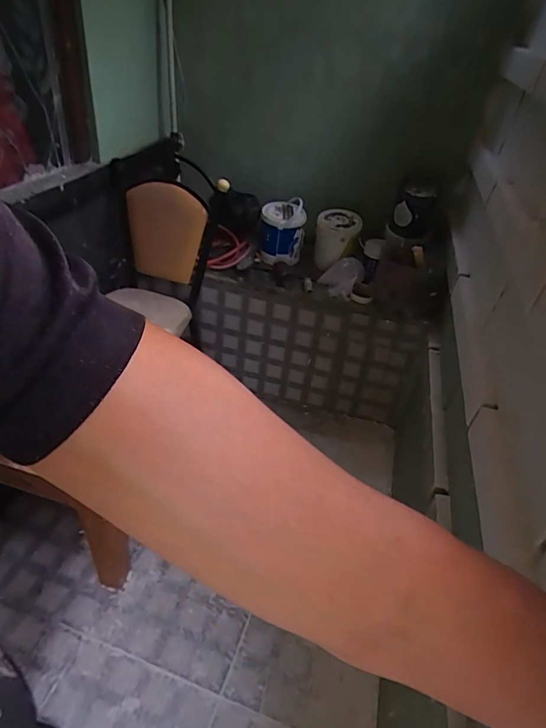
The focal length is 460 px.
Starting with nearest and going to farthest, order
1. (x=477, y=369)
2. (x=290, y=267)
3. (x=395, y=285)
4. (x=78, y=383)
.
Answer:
(x=78, y=383) → (x=477, y=369) → (x=395, y=285) → (x=290, y=267)

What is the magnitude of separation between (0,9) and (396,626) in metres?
1.441

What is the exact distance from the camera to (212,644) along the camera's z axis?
4.181ft

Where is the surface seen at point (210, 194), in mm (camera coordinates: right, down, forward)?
(-237, -645, 1741)

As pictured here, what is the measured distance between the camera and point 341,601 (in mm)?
171

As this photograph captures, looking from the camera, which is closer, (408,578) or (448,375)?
(408,578)

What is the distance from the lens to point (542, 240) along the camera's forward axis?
1102 millimetres

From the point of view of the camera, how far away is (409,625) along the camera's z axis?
173mm

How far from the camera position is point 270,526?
16.6 centimetres

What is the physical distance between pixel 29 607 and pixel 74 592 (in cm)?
11.9

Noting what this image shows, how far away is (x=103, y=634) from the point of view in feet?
4.155

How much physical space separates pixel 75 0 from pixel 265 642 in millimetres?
1861

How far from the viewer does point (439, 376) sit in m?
1.469

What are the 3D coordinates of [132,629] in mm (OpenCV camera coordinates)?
(-394, 742, 1282)

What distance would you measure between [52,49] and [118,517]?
4.975 ft

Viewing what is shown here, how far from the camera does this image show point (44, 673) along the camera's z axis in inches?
46.44

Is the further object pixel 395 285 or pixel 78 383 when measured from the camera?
pixel 395 285

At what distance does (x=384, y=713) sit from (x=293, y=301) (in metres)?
1.298

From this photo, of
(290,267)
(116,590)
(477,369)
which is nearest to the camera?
(477,369)

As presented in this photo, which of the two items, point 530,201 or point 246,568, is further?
point 530,201

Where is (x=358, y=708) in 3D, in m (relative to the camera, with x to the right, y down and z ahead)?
(0.221, 0.894, 1.189)

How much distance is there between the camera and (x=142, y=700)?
116.2cm

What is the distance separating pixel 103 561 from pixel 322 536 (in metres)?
1.436
